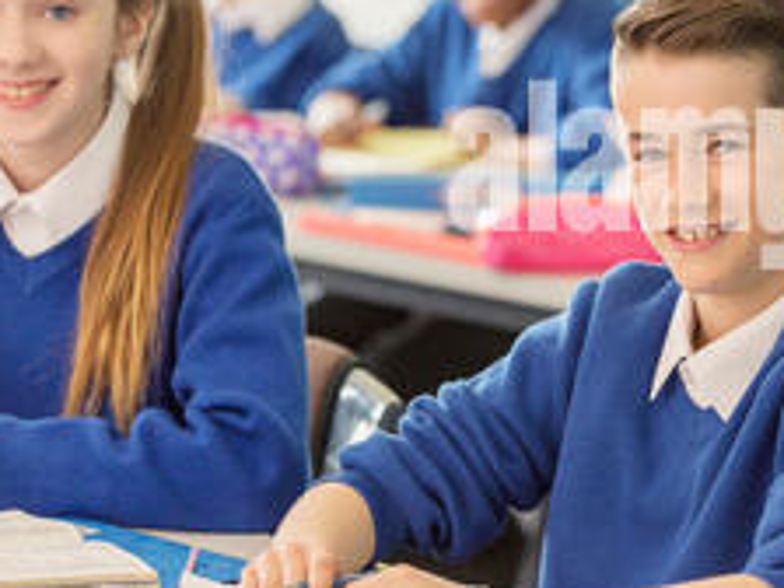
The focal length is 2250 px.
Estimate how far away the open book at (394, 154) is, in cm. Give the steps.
Edges: (319, 164), (466, 153)
Actual span ≈ 22.6 cm
Span in pixels = √((466 - 319)² + (164 - 153)²) = 147 px
Depth = focal length · actual span / span in pixels = 2250 · 22.6 / 147 = 345.9 cm
